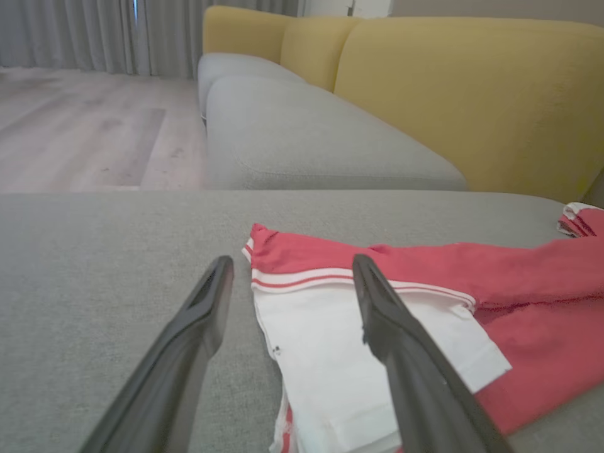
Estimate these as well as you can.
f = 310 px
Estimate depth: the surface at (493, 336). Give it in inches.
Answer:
About 8.6 inches from the camera.
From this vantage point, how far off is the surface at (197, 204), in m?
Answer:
0.344 meters from the camera.
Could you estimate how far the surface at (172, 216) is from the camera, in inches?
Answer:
I'd say 12.3 inches.
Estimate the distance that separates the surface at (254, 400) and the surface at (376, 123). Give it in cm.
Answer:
Straight line: 89.7 centimeters.
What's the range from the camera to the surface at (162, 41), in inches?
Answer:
The camera is 115.9 inches from the surface at (162, 41).
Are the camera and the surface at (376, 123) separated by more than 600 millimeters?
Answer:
Yep
